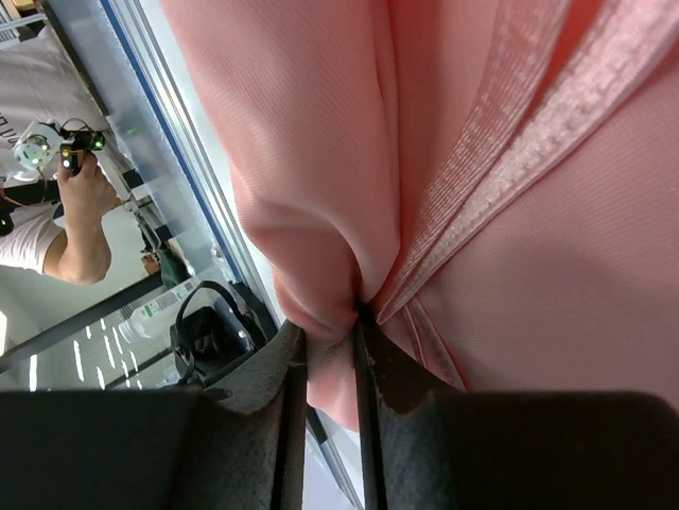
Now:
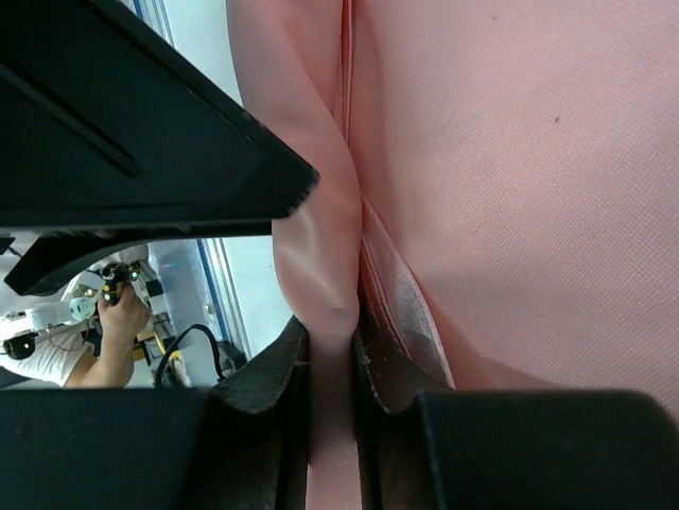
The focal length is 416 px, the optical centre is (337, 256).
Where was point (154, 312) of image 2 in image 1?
[136, 197]
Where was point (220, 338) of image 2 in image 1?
[232, 278]
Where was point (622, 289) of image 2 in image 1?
out of view
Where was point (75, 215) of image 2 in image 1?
moved
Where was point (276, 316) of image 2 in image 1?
hidden
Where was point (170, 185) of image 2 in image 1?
out of view
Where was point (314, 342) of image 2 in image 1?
on the gripper
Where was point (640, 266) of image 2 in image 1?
out of view
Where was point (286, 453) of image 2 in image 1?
on the gripper
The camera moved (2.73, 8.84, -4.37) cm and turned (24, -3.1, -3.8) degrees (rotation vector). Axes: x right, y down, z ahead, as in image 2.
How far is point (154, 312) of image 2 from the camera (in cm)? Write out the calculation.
Match in image 1: (136, 197)
Lens distortion: small
Corrected for the turn = (136, 197) rotated by (-24, 3.1, 3.8) degrees = (158, 361)
Shift in y = 361 - 312 = 49 px
Pixels from centre = 361 - 256 = 105 px
Depth = (focal length × move down - pixels from centre × move ahead) / shift = (416 × 8.84 - 105 × (-4.37)) / 49 = (3677.44 - (-458.85)) / 49 = 4136.29 / 49 = 84.4 cm
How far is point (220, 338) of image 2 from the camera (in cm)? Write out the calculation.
Match in image 1: (232, 278)
Lens distortion: small
Corrected for the turn = (232, 278) rotated by (-24, 3.1, 3.8) degrees = (238, 459)
Shift in y = 459 - 338 = 121 px
Pixels from centre = 459 - 256 = 203 px
Depth = (focal length × move down - pixels from centre × move ahead) / shift = (416 × 8.84 - 203 × (-4.37)) / 121 = (3677.44 - (-887.11)) / 121 = 4564.55 / 121 = 37.7 cm
